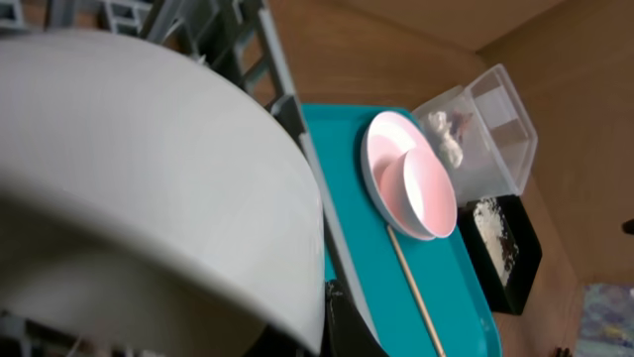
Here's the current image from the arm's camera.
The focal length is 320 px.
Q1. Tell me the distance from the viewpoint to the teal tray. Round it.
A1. 46 cm.

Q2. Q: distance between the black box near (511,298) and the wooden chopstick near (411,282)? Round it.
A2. 28 cm.

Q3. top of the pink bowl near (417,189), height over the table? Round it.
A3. 6 cm.

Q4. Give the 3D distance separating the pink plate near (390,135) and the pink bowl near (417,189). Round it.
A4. 9 cm.

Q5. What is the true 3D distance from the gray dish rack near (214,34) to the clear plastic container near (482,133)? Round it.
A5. 39 cm.

